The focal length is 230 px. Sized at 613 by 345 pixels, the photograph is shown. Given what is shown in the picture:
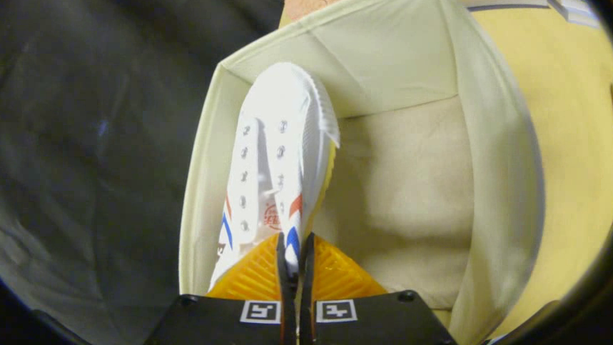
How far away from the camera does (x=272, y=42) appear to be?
0.14 m

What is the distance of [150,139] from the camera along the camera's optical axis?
1.152 ft

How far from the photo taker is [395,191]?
24.5cm

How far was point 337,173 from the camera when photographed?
29.2 centimetres

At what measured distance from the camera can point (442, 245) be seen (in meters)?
0.20

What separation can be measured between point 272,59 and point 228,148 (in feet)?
0.30

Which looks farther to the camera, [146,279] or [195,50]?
[195,50]

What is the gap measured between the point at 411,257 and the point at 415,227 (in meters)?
0.04

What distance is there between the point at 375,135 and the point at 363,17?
171 millimetres

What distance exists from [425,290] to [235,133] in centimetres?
26.8

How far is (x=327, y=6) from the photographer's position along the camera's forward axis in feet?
0.36

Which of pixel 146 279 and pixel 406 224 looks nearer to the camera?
pixel 406 224

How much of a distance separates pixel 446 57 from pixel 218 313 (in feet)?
0.75

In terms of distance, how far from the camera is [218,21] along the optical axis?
1.361ft

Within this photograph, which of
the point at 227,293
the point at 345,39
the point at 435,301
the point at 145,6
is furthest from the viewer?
the point at 145,6

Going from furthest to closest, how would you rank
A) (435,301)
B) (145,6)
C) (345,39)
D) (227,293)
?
(145,6) → (435,301) → (345,39) → (227,293)

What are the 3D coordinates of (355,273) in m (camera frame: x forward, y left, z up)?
(0.099, -0.023, -0.054)

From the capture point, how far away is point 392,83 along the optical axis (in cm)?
19.5

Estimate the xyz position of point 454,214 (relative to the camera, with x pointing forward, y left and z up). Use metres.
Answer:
(0.201, -0.150, -0.053)

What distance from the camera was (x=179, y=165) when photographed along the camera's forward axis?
1.295 ft

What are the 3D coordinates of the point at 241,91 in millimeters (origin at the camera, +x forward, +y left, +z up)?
(190, 58, 82)

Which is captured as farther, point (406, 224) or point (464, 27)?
point (406, 224)

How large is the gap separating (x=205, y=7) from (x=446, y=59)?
0.54 metres
